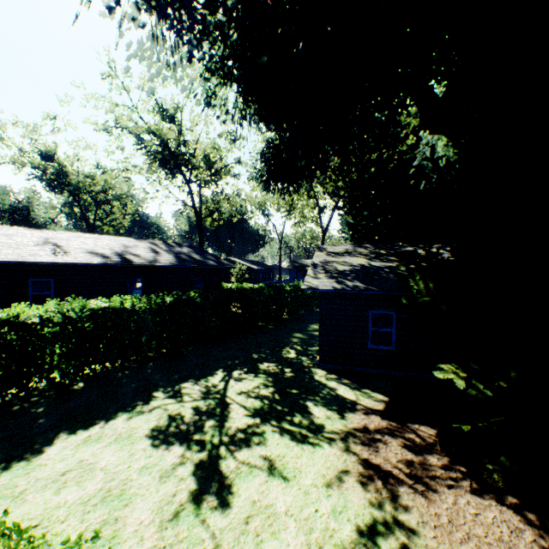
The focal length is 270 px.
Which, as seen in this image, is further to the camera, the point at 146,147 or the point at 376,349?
the point at 146,147

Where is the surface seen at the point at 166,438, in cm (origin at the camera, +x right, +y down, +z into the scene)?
(-271, 413, 690)

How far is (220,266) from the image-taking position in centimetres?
2277

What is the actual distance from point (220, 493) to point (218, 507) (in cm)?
30

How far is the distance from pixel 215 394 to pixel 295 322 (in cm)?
1379

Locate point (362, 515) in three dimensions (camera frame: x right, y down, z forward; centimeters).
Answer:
(155, 425, 483)

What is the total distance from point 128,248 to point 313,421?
60.2 feet

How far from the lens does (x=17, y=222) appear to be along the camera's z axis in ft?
206

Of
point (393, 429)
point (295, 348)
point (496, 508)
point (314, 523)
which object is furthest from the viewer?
point (295, 348)

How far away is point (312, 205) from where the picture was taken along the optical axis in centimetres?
3291

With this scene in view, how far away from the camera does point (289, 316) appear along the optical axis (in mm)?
23641

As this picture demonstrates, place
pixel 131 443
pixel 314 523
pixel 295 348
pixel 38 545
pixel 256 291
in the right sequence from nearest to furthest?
pixel 38 545 → pixel 314 523 → pixel 131 443 → pixel 295 348 → pixel 256 291

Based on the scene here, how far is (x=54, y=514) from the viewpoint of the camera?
4.75 metres

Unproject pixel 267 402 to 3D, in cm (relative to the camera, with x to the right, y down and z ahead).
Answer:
(-24, 414, 886)

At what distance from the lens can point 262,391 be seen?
9.66 meters

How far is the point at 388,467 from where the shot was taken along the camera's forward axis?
605 centimetres

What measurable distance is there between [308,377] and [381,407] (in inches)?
121

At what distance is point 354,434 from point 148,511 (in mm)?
4946

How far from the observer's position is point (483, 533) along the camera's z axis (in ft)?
14.9

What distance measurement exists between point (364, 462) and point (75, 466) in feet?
20.7

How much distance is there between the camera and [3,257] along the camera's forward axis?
13.1 m

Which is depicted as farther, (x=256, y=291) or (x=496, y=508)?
(x=256, y=291)
